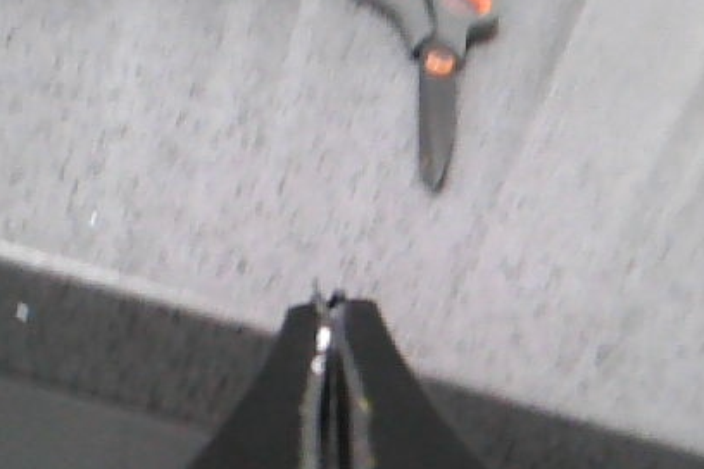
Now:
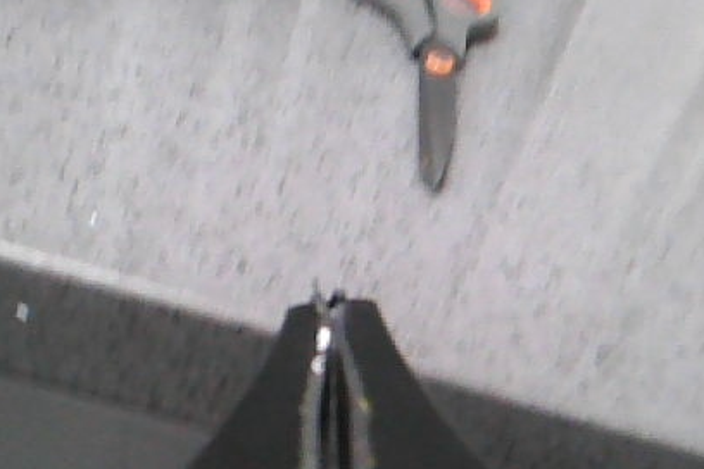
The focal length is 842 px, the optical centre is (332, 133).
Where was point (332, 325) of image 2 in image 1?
on the gripper
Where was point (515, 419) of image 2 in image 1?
moved
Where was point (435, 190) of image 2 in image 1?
moved
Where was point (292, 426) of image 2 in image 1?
on the gripper
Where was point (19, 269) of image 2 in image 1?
moved
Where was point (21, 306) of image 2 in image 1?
moved
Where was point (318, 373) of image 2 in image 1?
on the gripper
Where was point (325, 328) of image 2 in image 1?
on the gripper
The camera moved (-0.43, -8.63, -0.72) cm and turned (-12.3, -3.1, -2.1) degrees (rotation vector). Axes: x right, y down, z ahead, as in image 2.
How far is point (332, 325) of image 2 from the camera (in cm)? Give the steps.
In image 1: it moves with the camera, so can't triangulate
Estimated depth: about 10.4 cm
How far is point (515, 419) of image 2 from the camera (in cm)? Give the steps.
In image 1: it moved, so can't triangulate
Estimated depth: about 20.1 cm
